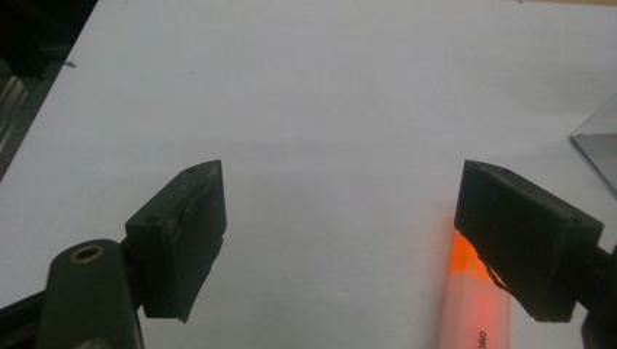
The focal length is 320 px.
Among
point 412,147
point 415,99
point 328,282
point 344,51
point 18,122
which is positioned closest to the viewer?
point 328,282

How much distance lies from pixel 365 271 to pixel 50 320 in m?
0.121

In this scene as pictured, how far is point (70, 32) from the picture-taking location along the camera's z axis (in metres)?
1.073

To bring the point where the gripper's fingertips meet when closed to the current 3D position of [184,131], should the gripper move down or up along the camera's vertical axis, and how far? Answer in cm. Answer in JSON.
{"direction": "up", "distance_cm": 2.7}

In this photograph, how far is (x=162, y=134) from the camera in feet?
0.591

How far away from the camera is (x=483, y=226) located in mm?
90

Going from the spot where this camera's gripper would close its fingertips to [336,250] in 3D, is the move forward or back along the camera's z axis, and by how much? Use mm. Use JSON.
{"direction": "forward", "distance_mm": 39}

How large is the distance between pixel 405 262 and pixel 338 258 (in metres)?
0.032

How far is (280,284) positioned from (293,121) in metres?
0.101

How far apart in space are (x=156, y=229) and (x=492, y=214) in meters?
0.084

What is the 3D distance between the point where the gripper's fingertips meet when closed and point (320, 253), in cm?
5.1

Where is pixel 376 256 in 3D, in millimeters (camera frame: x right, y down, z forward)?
(32, 39, 151)

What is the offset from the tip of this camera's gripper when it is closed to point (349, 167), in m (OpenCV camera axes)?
(0.014, -0.006, 0.069)

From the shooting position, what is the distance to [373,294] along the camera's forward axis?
0.460 feet

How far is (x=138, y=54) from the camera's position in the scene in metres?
0.219

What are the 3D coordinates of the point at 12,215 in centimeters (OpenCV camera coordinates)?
(-13.6, 1.9, 14.4)

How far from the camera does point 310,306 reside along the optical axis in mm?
134

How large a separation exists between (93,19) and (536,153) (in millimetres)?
330

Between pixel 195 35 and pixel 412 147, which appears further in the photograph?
pixel 195 35

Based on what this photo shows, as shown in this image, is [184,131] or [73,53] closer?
[184,131]

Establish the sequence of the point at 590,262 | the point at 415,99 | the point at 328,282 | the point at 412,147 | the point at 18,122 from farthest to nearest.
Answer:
1. the point at 18,122
2. the point at 415,99
3. the point at 412,147
4. the point at 328,282
5. the point at 590,262

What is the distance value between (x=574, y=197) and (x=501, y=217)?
14.8 centimetres

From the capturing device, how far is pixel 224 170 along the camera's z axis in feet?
0.559

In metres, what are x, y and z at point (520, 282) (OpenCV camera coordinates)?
(0.053, 0.027, 0.078)

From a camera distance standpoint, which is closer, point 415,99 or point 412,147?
point 412,147

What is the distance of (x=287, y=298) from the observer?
13.5cm

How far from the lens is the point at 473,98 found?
23.2cm
